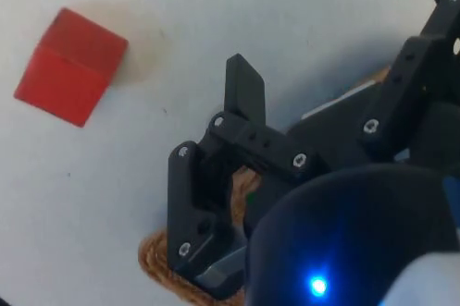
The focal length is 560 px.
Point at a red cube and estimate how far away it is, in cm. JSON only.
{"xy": [76, 58], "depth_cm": 35.7}
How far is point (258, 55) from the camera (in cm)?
40.4
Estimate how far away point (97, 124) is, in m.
0.45
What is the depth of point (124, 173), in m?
0.48
